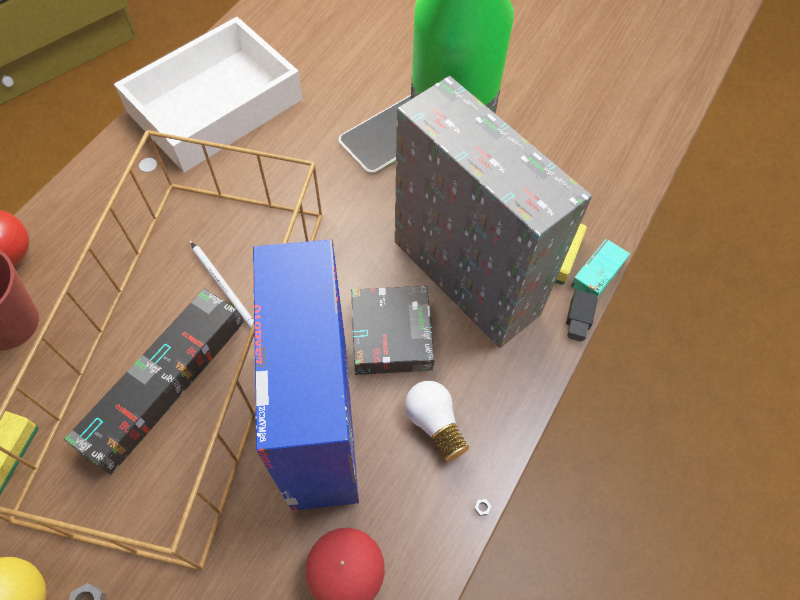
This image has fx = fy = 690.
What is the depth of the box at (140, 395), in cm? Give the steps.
Actual size ~ 18.8 cm
Endpoints: (87, 457), (223, 301)
Size in pixels = sqrt((223 - 87)**2 + (457 - 301)**2) = 207 px
Depth = focal length * actual size / size in pixels = 690 * 18.8 / 207 = 62.7 cm
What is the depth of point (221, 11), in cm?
222.1
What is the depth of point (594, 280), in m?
0.727
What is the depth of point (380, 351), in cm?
67.6
